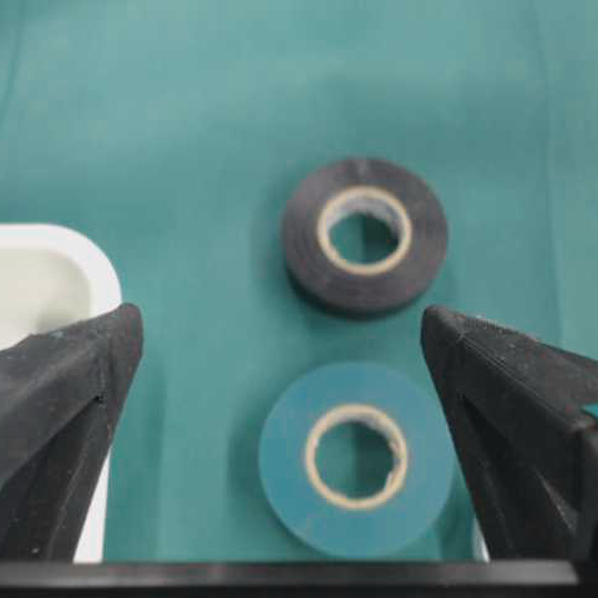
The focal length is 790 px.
Input: How wide must the gripper open to fit around the black tape near column 343, row 183? Tell me briefly.
Output: The black tape near column 343, row 183: about 6.6 centimetres.
Input: Say the depth of the black tape near column 343, row 183. Tell me briefly.
Output: The depth is 32.8 centimetres.
Input: Straight-line distance, the teal tape roll near column 343, row 526 to the black tape near column 343, row 183? Tell me briefly.
Output: The distance is about 13.6 centimetres.
Input: please estimate depth for the teal tape roll near column 343, row 526
Tell me briefly.
Output: The camera is 28.5 centimetres from the teal tape roll near column 343, row 526.
